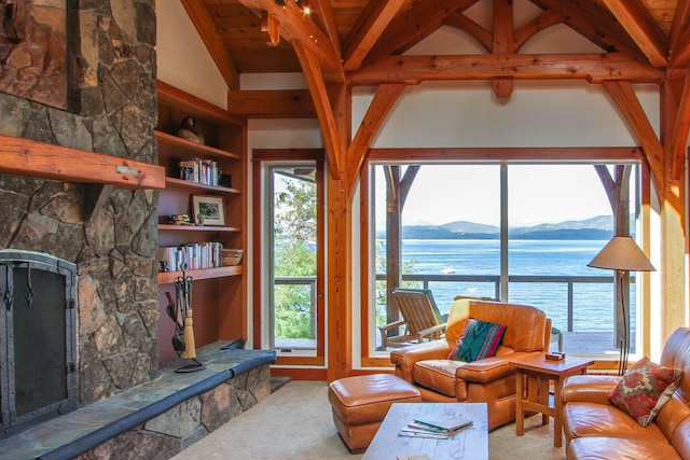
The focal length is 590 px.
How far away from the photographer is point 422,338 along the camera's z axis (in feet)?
18.1

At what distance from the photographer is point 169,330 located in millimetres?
5196

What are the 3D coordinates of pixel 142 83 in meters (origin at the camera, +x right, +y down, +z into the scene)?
(-1.36, -0.98, 4.19)

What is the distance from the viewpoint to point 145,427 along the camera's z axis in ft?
11.6

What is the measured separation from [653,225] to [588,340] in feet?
6.38

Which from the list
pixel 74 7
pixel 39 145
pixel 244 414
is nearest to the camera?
pixel 39 145

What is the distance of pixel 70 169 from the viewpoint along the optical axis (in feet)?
10.8

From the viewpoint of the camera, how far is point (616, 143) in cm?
552

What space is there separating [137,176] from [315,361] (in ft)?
9.46

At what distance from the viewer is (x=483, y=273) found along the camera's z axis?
599cm

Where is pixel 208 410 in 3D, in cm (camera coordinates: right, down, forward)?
(-99, 132, 424)

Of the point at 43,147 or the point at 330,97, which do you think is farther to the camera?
the point at 330,97

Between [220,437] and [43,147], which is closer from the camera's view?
[43,147]

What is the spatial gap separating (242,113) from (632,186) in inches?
157

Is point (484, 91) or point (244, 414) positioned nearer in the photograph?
point (244, 414)

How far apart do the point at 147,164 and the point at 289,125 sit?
2.34 metres

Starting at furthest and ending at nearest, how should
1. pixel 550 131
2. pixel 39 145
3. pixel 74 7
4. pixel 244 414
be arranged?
pixel 550 131, pixel 244 414, pixel 74 7, pixel 39 145

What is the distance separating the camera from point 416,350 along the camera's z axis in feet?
15.7

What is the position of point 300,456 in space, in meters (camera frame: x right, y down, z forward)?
(-0.29, 1.48, 3.73)

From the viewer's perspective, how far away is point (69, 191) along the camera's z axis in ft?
11.8

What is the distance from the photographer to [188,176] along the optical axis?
5.33 m

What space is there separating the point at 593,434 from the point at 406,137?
362 cm

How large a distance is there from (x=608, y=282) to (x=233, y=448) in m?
4.39
